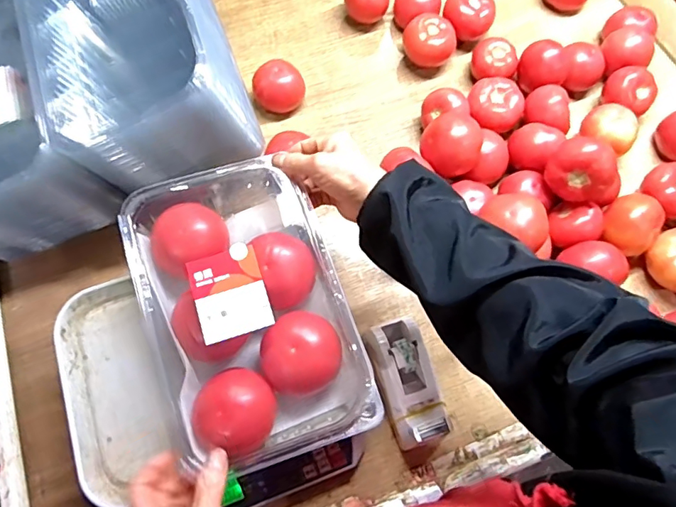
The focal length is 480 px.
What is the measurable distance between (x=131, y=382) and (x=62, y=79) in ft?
1.12

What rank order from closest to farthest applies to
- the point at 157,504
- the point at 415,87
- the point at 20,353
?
1. the point at 157,504
2. the point at 20,353
3. the point at 415,87

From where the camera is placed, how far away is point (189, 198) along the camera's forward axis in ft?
1.62

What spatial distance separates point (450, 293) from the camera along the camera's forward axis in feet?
1.27

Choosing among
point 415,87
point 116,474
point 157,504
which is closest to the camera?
point 157,504

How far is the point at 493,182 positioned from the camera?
64.8cm

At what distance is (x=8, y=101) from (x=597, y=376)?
62.9cm

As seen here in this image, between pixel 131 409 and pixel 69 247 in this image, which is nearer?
pixel 131 409

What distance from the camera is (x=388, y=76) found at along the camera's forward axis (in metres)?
0.74

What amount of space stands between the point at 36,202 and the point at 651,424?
0.59 m

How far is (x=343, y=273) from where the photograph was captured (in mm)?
631

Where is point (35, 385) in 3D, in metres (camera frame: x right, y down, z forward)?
(-0.359, 0.156, 0.572)

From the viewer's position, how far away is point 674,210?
625 mm

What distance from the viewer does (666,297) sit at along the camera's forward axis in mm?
631

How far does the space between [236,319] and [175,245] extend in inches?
4.00

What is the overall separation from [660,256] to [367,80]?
1.523 feet

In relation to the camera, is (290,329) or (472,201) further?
(472,201)

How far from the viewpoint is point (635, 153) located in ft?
2.59

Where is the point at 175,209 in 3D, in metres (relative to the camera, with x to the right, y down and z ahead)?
(-0.160, -0.043, 0.477)

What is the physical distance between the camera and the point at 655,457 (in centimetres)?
25.0

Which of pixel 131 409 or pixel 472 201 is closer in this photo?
pixel 131 409

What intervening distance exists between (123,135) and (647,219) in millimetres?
623

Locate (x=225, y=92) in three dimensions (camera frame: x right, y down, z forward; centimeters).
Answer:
(-11.3, -16.1, 48.3)
